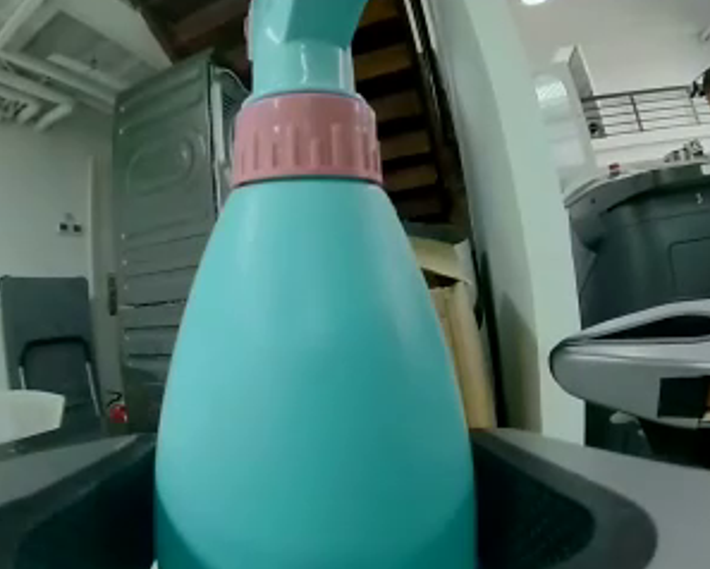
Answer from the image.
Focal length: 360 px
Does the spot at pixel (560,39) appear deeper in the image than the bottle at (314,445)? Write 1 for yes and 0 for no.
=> 1
